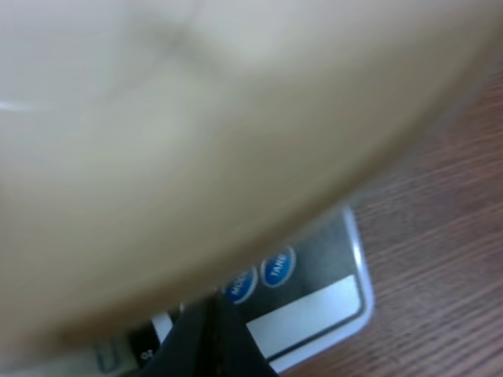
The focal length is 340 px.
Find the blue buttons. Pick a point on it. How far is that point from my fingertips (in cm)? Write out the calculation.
Where the fingertips would meet: pixel (211, 309), depth ≈ 9.5 cm
Blue buttons: pixel (278, 266), depth ≈ 11.5 cm
Forward = object depth - fingertip depth = 11.5 - 9.5 = 2.0 cm
Right of the fingertips ≈ 2.2 cm
Down from the fingertips ≈ -0.8 cm
Distance = √(forward² + right² + down²) = √(2.0² + 2.2² + (-0.8)²) = 3.1 cm
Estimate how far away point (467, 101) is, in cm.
16.3
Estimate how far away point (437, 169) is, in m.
0.156
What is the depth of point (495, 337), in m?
0.157
